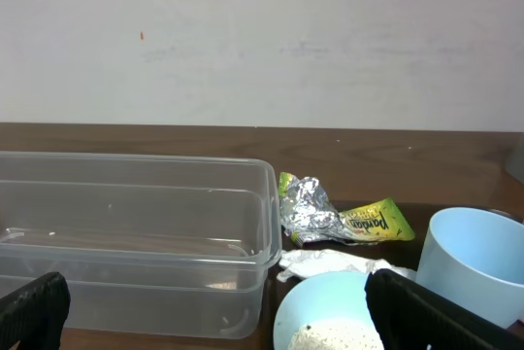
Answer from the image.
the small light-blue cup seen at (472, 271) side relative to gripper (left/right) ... right
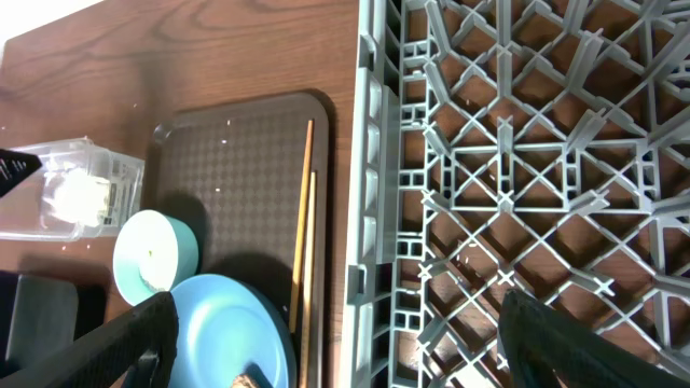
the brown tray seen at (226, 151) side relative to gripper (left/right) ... left
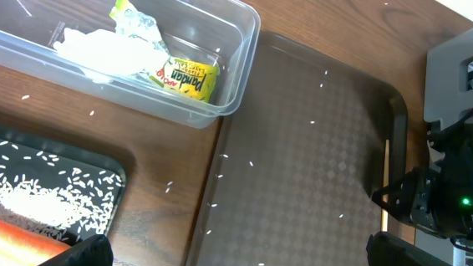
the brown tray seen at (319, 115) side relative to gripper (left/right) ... right
